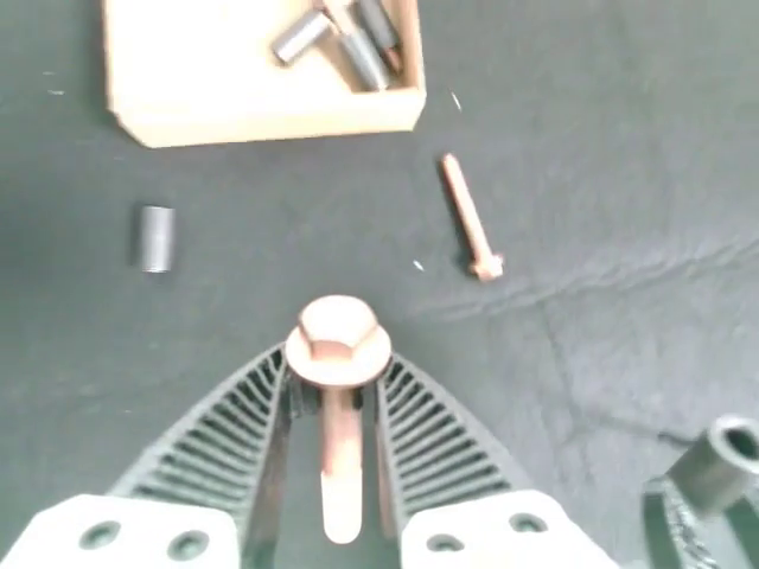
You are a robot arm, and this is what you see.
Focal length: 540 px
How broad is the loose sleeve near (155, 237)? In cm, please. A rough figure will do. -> about 2 cm
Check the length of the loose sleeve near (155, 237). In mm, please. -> about 34 mm
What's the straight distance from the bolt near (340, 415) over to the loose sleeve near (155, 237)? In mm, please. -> about 202 mm
